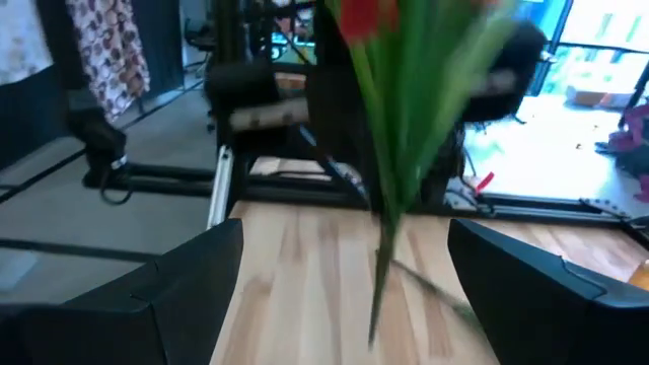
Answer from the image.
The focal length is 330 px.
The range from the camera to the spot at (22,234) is 171.5 centimetres.
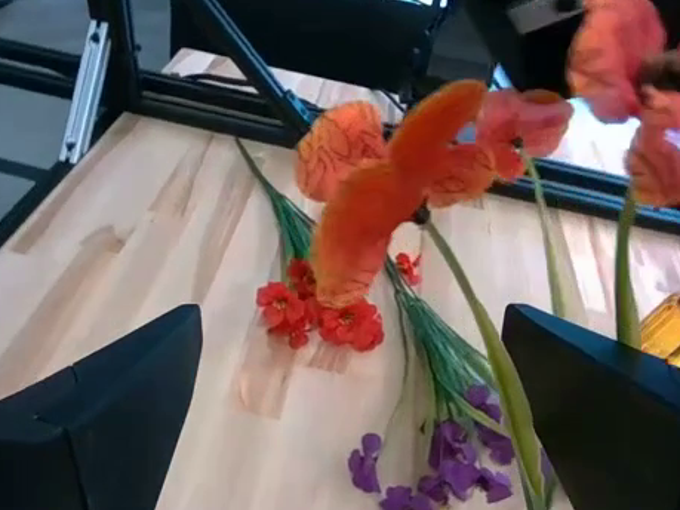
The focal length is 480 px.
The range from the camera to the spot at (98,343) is 36.6 centimetres.
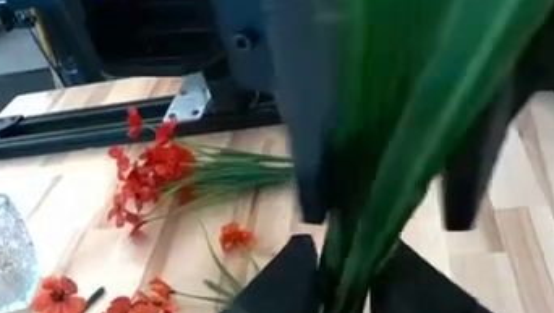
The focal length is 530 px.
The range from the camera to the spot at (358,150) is 9.1 centimetres.
